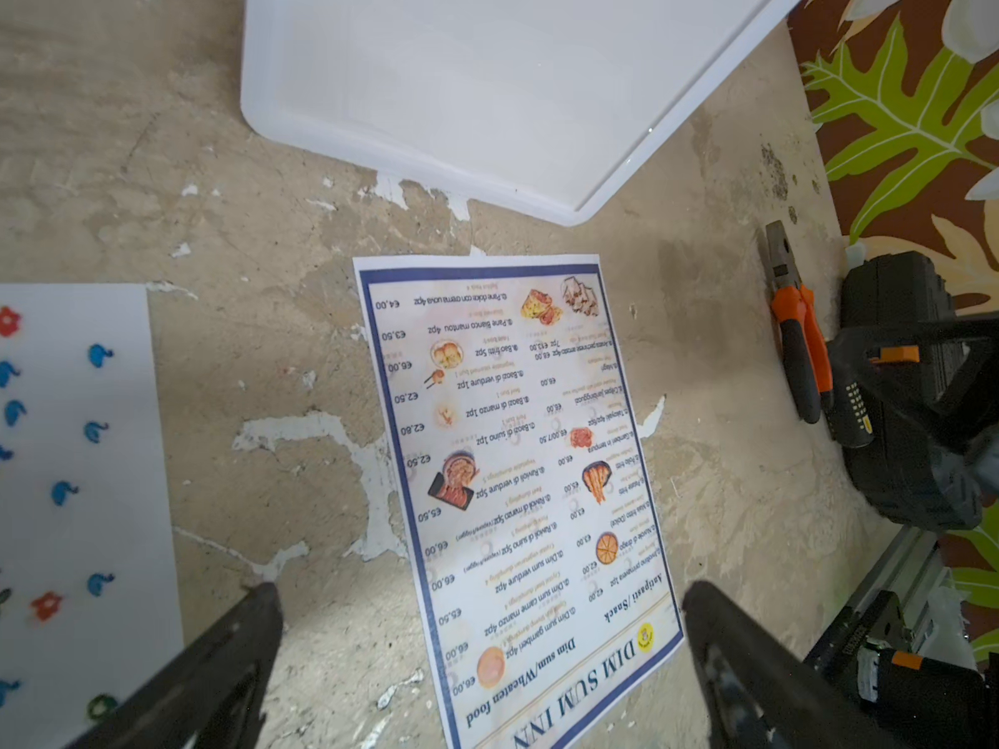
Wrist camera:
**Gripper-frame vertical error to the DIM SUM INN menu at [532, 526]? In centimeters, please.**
5.9 centimeters down

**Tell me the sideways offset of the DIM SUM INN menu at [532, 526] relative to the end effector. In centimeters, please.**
1.9 centimeters right

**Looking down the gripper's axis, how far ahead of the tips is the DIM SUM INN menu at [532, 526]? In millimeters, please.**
approx. 79 millimeters

